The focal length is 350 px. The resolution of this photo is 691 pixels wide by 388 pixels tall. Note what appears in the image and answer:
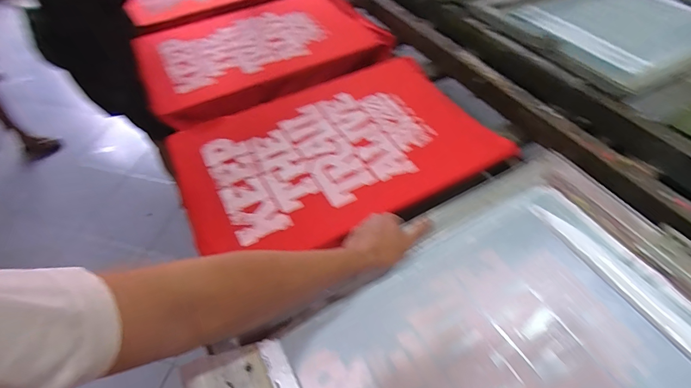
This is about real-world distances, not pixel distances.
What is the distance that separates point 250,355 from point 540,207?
1.695ft

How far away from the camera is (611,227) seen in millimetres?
568

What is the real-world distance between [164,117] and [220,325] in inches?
24.45

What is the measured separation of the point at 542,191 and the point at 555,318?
0.22 metres

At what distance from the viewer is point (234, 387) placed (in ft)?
1.31

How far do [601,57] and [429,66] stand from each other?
386 millimetres

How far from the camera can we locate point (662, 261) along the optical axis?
1.722 ft

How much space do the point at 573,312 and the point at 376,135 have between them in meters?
0.46

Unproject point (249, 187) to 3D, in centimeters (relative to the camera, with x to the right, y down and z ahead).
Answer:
(-18.1, -1.2, 65.8)

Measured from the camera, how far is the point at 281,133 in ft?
2.42

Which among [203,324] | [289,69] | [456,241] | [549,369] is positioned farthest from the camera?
[289,69]

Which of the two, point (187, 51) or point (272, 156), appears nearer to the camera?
point (272, 156)

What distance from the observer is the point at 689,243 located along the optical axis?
51.7 centimetres

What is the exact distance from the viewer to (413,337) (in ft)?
1.61

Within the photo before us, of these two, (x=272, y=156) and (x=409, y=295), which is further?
(x=272, y=156)

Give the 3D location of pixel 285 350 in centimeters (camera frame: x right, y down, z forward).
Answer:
(-8.0, 21.2, 47.0)

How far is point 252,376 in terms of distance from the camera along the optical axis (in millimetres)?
419

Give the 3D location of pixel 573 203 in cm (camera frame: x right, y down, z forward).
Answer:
(39.4, 1.6, 60.2)

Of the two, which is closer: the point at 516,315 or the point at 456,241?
the point at 516,315

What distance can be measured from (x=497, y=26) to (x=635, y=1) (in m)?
0.51

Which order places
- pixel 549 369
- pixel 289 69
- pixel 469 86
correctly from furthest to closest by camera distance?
pixel 289 69 → pixel 469 86 → pixel 549 369

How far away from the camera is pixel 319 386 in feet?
1.47

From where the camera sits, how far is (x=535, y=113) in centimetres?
72.5
